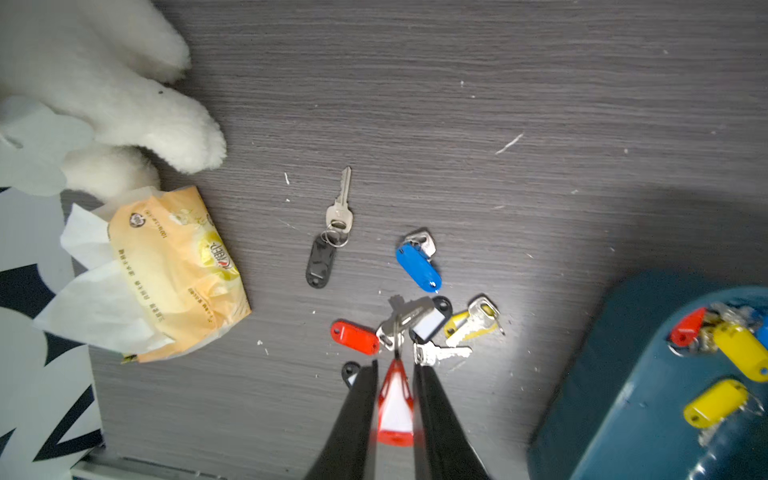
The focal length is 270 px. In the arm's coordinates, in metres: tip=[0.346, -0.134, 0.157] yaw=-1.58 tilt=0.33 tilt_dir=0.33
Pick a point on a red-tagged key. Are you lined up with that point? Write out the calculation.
Red-tagged key: at (350, 335)
Spot straight below the gripper: (407, 269)
Error right in the image ≈ -0.053 m
Error up in the image ≈ -0.064 m
Image right, in the arm's axes = (cos(yaw), sin(yaw)) = (cos(-1.58), sin(-1.58)) = (-0.009, -1.000)
Image up, in the arm's axes = (-sin(yaw), cos(yaw)) = (1.000, -0.009)
Move = error right × image right + error up × image up = -0.053 × (-0.009, -1.000) + (-0.064) × (1.000, -0.009) = (-0.064, 0.054) m
New position = tip + move = (0.346, -0.134) + (-0.064, 0.054) = (0.282, -0.080) m
Length of the move = √((-0.064)² + 0.054²) = 0.084 m
Lined up (within 0.02 m)? 0.084 ≥ 0.02, so no
